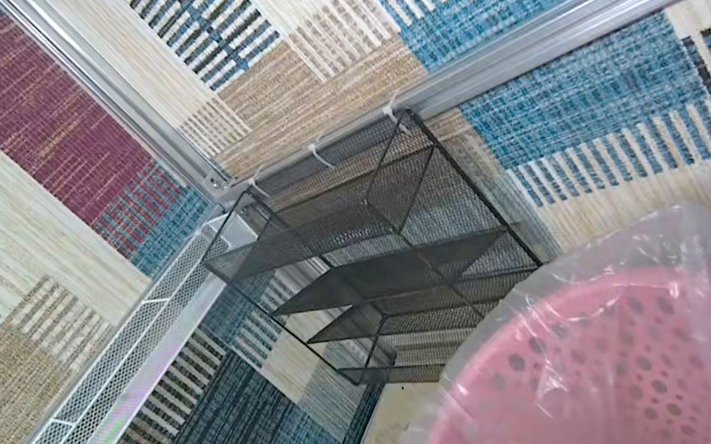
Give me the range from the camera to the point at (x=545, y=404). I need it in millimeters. 458
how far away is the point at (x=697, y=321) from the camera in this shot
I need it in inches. 14.3
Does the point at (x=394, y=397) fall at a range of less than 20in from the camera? No.
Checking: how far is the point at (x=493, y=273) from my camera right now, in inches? 28.5
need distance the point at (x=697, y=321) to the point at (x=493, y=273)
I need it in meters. 0.364
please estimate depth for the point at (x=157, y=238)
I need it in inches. 31.8
